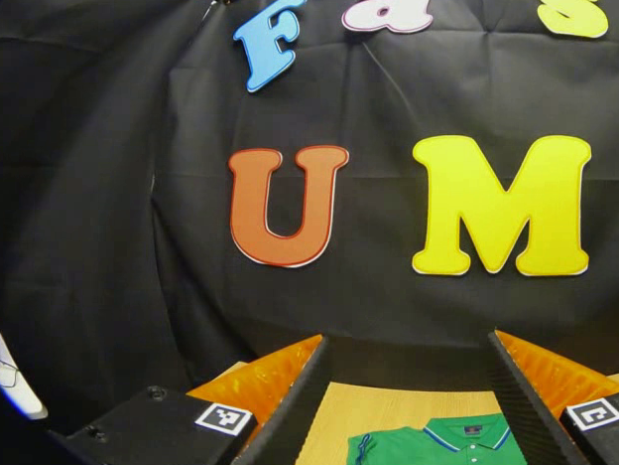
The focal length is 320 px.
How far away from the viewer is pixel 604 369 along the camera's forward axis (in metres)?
0.407

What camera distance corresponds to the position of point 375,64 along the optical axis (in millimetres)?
600

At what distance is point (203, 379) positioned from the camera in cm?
82.9

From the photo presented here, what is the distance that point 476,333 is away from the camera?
1.732 feet

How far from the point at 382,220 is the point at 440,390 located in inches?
17.66

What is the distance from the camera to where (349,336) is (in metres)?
0.627

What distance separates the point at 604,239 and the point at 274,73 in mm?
890

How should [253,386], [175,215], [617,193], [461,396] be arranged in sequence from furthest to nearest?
[175,215] > [461,396] > [617,193] > [253,386]

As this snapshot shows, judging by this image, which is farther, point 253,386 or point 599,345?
point 599,345

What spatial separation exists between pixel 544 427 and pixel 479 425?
21.83 inches

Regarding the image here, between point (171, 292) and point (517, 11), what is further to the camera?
point (171, 292)

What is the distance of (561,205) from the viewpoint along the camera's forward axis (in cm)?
43.3

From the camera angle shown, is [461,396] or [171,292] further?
[171,292]

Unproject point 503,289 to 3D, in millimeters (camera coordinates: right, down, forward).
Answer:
(348, 130, 498)

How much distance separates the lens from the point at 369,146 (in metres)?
0.596

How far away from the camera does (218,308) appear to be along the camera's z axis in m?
0.760

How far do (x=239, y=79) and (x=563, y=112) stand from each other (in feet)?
2.674

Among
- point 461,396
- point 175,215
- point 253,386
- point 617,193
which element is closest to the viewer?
point 253,386

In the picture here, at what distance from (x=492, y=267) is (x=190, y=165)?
0.729 metres

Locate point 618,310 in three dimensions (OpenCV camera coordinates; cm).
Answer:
(58.5, 20.7, 38.8)

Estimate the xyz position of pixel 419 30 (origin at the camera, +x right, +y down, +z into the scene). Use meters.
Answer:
(0.211, -0.525, 0.556)

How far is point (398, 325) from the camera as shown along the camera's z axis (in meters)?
0.584

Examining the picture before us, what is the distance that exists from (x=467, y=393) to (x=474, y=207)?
1.507 feet
